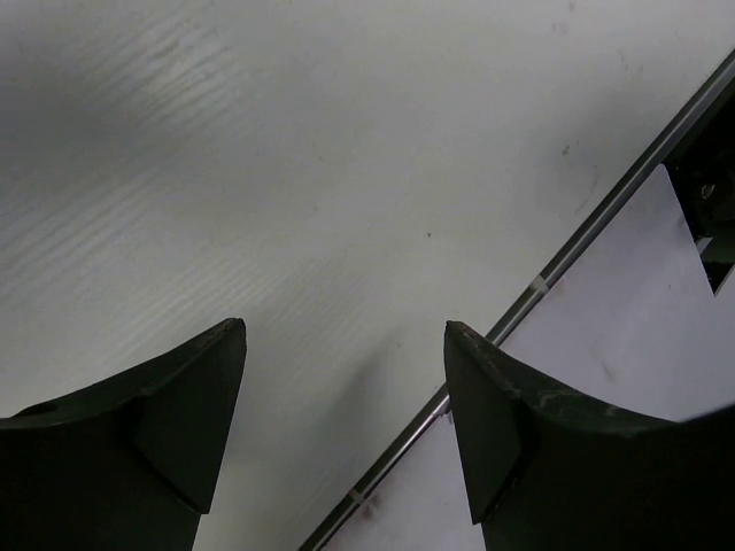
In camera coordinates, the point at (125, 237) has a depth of 18 centimeters.
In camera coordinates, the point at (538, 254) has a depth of 27 centimeters.
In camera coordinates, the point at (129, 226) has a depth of 18 centimeters.
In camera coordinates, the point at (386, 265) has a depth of 23 centimeters.
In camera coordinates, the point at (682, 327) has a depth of 33 centimeters.
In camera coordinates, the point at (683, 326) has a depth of 33 centimeters.
